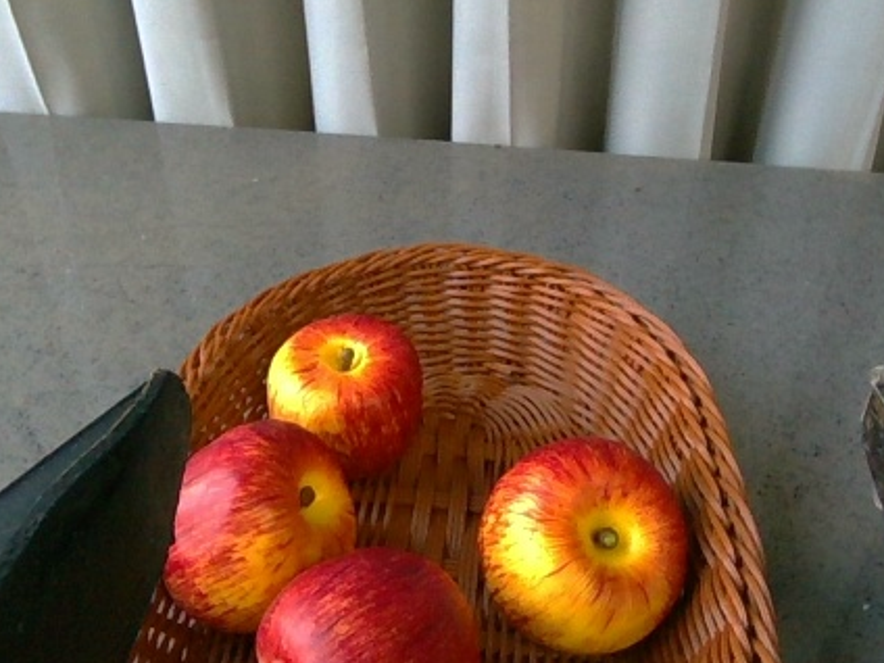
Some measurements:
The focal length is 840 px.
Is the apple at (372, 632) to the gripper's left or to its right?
Left.
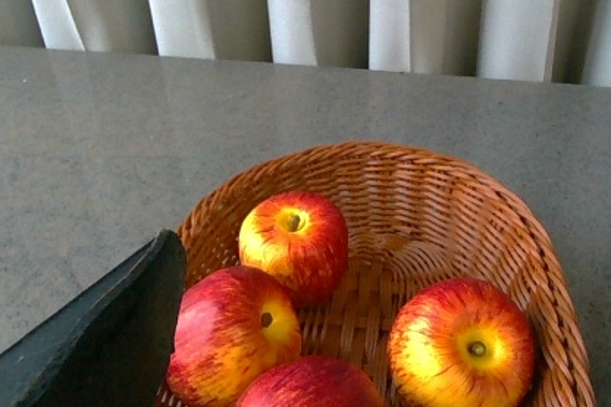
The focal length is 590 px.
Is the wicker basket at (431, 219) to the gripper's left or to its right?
Right.
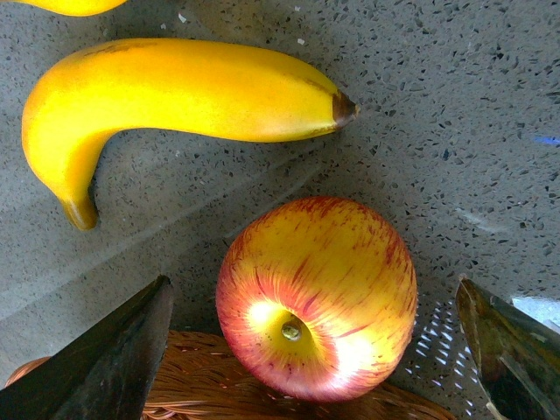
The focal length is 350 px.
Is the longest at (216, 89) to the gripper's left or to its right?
Left.
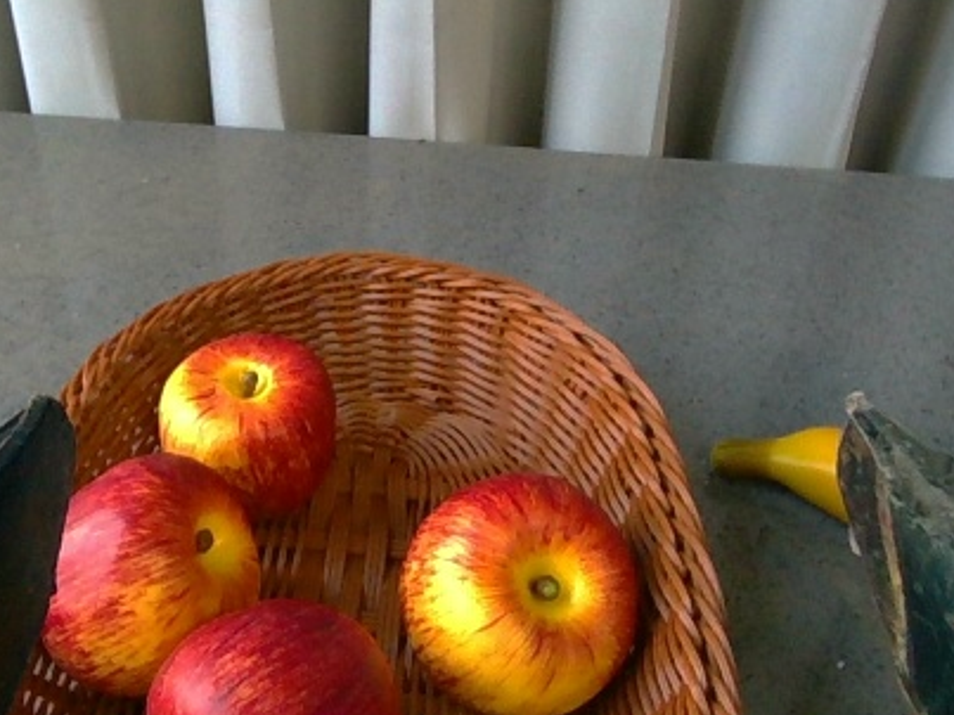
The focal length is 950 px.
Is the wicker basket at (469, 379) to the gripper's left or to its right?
Right.
